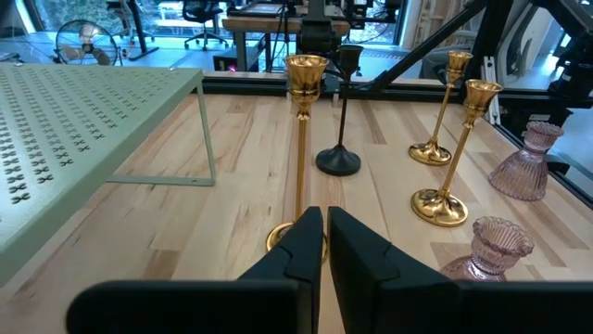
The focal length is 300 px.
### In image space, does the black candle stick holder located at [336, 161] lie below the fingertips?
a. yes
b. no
b.

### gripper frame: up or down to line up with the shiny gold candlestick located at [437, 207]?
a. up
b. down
b.

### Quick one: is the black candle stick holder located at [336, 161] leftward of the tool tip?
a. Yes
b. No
b.

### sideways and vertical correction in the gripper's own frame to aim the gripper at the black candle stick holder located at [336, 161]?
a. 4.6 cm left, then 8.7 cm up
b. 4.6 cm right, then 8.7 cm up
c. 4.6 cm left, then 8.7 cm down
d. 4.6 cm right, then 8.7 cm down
d.

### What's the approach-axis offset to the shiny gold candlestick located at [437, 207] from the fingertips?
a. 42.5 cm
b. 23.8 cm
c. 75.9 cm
b.

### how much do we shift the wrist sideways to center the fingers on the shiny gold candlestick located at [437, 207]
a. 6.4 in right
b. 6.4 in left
a.

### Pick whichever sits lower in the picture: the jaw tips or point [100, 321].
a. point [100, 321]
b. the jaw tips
a.

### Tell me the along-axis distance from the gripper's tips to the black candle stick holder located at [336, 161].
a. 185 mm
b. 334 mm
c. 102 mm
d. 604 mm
b.

